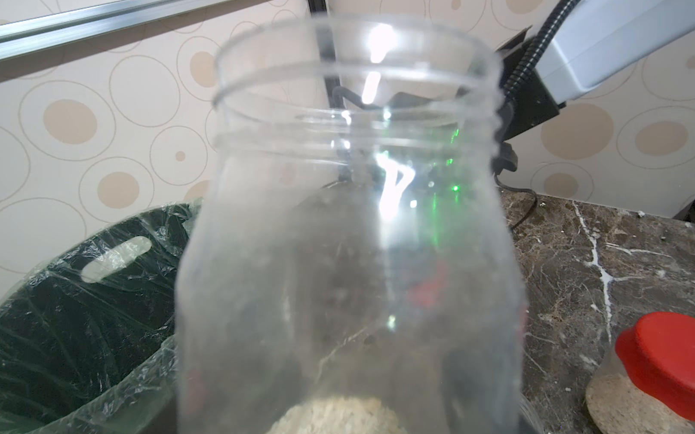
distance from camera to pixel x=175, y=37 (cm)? 47.0 cm
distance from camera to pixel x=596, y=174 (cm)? 57.0 cm
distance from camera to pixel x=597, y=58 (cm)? 20.1 cm
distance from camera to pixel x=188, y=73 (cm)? 50.2 cm
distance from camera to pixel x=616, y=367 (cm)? 27.3 cm
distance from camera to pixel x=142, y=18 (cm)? 40.1 cm
